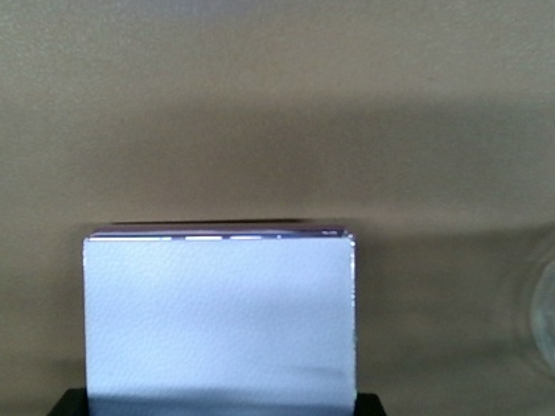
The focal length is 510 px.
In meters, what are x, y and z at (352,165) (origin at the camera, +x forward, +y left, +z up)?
(0.154, -0.022, 0.013)

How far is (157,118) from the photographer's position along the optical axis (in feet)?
0.47

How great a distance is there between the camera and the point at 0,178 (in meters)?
0.14

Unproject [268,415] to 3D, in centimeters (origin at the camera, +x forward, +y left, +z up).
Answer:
(13.4, 0.2, -5.5)

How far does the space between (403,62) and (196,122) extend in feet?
0.20

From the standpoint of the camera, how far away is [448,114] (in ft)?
0.50

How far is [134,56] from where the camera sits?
14.0 centimetres

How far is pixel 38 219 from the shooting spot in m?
0.15

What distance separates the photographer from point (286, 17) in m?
0.14

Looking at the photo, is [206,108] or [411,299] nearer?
[206,108]

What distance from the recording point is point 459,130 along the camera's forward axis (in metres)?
0.15

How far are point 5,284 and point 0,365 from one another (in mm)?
28

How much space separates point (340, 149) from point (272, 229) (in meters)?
0.03

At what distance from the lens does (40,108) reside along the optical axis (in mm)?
141

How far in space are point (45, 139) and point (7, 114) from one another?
1.2 cm

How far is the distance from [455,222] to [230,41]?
8.8 cm

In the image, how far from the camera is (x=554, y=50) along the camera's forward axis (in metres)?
0.15

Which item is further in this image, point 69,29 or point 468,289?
point 468,289

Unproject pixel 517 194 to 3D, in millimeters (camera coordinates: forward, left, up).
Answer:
(162, -75, 4)

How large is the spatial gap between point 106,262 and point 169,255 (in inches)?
0.68
